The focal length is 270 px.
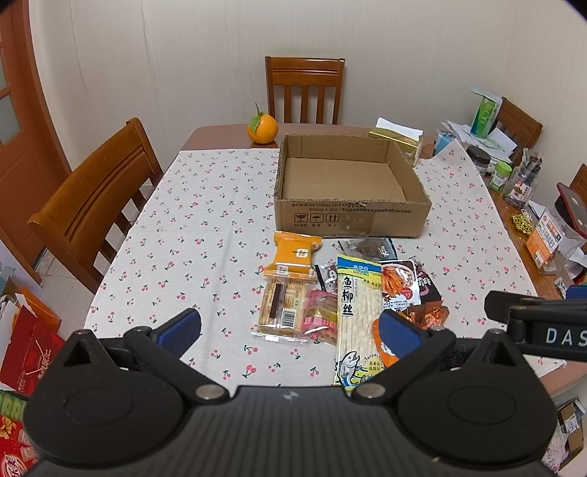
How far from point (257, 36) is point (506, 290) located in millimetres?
1401

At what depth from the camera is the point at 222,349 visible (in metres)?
0.317

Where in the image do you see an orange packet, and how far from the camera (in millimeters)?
[295,254], 384 millimeters

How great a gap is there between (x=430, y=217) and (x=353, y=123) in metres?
1.096

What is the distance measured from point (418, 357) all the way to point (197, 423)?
0.212ft

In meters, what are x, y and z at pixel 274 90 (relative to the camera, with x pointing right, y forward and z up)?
(-0.076, 1.206, 0.779)

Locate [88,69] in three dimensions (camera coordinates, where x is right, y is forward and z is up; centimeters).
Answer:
(-121.8, 104.2, 107.2)

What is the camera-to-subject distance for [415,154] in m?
0.587

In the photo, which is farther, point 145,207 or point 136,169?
point 136,169

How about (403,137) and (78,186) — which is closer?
(78,186)

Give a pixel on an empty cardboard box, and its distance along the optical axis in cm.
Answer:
[352, 217], 41.2 cm

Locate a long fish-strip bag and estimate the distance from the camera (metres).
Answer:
(354, 312), 0.316 metres

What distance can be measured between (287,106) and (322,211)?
1074 millimetres

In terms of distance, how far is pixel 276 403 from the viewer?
0.182ft

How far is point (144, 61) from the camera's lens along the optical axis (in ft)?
3.554

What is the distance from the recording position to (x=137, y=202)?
59.8 cm

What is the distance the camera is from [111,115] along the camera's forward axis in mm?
1307

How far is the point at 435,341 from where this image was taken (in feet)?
0.269

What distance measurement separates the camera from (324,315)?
1.044 feet

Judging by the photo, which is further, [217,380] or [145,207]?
[145,207]

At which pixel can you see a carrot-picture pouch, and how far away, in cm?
(399, 284), 36.4 cm

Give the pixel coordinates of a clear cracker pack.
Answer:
(282, 306)
